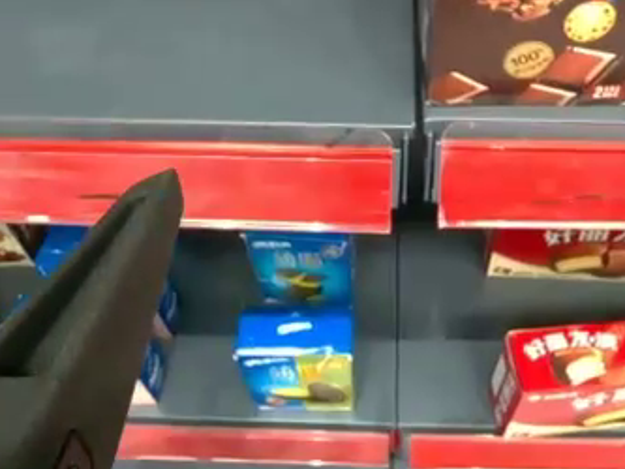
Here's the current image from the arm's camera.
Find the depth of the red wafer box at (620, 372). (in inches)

I'd say 19.4 in.

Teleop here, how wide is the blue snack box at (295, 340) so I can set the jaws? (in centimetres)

Probably around 9.5 cm.

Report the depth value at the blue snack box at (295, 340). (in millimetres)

Maybe 500 mm.

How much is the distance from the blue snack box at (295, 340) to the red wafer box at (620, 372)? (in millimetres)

Around 264 mm.

